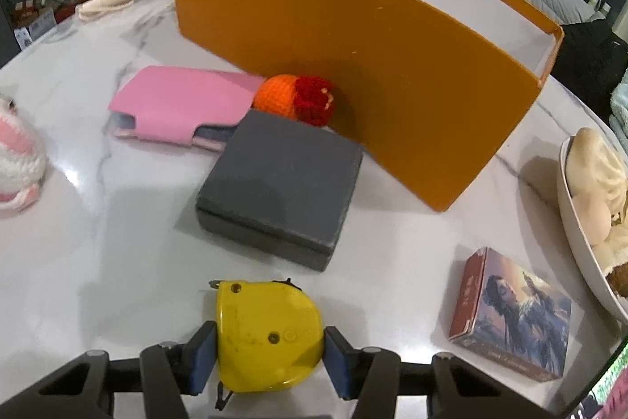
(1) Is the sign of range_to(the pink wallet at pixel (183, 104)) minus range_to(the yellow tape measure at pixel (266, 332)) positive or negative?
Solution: positive
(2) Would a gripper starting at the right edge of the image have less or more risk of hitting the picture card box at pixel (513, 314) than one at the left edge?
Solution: more
